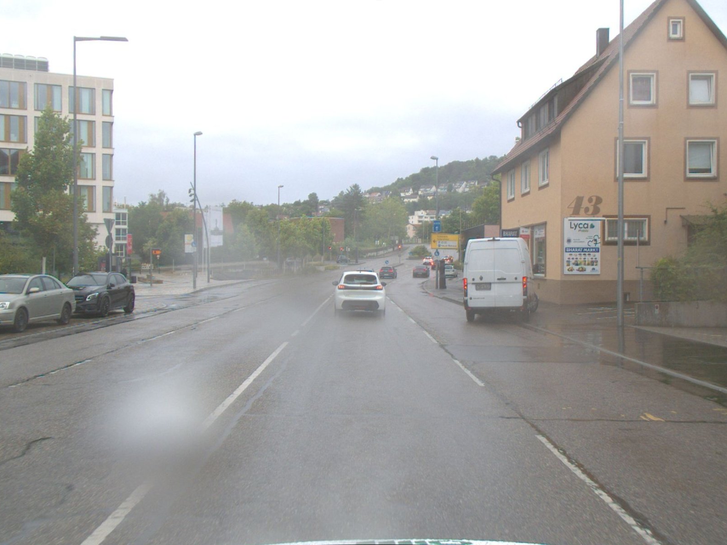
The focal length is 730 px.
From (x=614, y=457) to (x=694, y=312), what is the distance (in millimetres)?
17206

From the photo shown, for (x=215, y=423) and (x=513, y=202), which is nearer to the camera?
(x=215, y=423)

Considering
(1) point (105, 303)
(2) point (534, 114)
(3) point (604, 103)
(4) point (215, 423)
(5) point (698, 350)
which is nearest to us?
(4) point (215, 423)

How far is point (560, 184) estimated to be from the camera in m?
30.2

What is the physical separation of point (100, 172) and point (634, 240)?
6255cm

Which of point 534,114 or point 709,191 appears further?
point 534,114

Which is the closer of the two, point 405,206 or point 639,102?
point 639,102

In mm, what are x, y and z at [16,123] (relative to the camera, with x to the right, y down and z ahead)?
(-35031, -14346, 74507)

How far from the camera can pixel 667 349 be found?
21.0m

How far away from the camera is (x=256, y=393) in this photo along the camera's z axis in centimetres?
915

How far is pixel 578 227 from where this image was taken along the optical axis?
30094mm

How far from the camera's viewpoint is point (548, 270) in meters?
32.2

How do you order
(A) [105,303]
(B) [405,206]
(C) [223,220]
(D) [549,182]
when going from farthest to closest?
1. (C) [223,220]
2. (B) [405,206]
3. (D) [549,182]
4. (A) [105,303]

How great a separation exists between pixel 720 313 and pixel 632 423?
16773 mm

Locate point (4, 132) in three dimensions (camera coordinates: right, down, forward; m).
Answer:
(-36.10, -13.39, 74.33)

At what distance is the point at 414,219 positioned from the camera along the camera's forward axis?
194 ft

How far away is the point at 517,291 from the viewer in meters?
22.0

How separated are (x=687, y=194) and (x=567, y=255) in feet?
18.2

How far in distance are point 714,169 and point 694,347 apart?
11761 millimetres

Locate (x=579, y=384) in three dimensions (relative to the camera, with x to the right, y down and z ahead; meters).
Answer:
(2.97, 1.47, 10.02)

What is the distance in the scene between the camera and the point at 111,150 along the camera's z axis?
7845 cm

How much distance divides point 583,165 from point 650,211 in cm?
331

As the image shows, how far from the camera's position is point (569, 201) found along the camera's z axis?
30.1m
